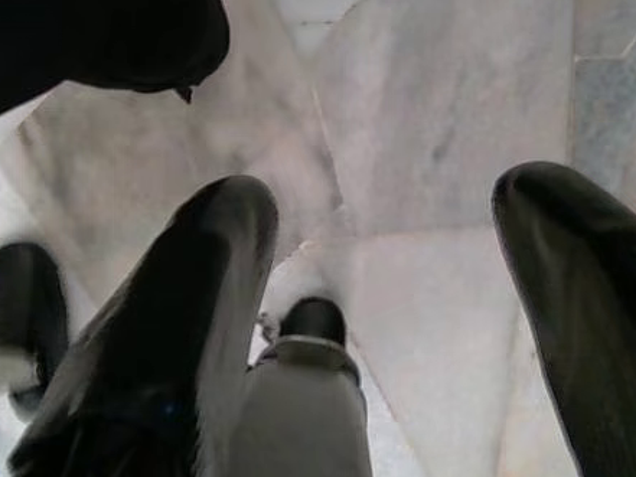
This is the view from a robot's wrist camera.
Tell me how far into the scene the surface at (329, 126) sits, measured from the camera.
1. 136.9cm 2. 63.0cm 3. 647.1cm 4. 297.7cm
2. 63.0cm
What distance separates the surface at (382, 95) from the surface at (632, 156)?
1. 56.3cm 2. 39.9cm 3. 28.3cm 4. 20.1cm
3. 28.3cm
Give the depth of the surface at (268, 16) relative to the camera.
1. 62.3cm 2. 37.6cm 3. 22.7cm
1. 62.3cm
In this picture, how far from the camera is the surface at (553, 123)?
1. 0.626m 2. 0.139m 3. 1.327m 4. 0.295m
1. 0.626m
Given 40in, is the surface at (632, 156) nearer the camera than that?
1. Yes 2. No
1. Yes
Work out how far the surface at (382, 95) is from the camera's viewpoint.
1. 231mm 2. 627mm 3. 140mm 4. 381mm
2. 627mm
